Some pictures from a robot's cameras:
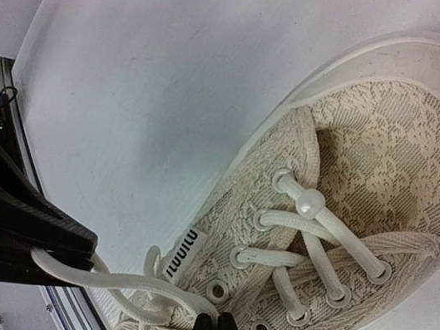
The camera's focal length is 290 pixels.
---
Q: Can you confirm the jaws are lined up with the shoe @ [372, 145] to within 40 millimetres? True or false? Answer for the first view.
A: false
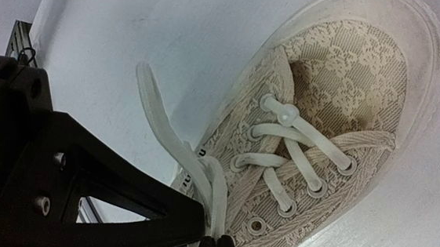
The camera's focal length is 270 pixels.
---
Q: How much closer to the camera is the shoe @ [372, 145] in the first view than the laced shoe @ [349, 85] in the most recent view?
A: 22 millimetres
